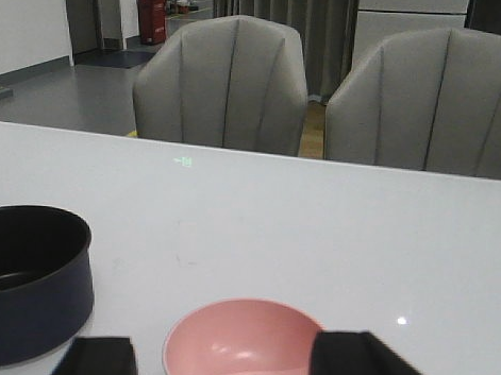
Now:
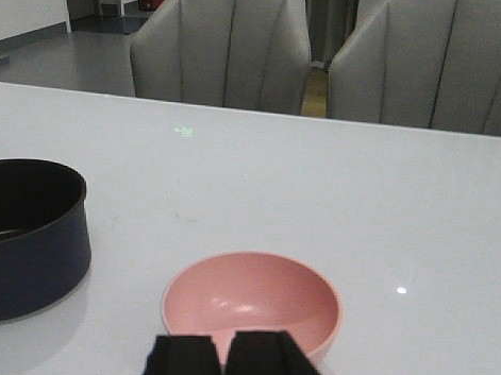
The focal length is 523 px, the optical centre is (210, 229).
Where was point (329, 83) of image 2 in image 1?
[326, 122]
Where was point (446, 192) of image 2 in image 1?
[439, 235]
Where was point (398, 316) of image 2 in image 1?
hidden
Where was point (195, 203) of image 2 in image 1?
[195, 245]
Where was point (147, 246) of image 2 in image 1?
[148, 289]
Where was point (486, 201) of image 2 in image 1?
[478, 244]
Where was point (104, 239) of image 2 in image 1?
[107, 282]
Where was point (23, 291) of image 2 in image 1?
[28, 337]
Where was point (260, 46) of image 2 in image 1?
[258, 86]
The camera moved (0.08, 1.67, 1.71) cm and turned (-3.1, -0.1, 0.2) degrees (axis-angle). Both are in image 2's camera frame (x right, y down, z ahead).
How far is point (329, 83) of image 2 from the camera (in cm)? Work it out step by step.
In image 1: (326, 122)
Lens distortion: small
Corrected for the turn = (326, 122) rotated by (3.1, 0.1, -0.2) degrees = (328, 92)
Parallax in y = 92 - 83 = 9 px, too small to triangulate
Depth by eye ≈ 122.0 cm
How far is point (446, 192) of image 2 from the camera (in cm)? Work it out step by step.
In image 1: (439, 235)
Lens distortion: small
Corrected for the turn = (439, 235) rotated by (3.1, 0.1, -0.2) degrees = (440, 206)
Parallax in y = 206 - 192 = 14 px
Pixels from centre = 206 - 229 = -23 px
Depth = (focal length × move down - pixels from centre × move ahead) / parallax = (523 × 1.67 - (-23) × 1.71) / 14 = (873.41 - (-39.33)) / 14 = 912.74 / 14 = 65.2 cm
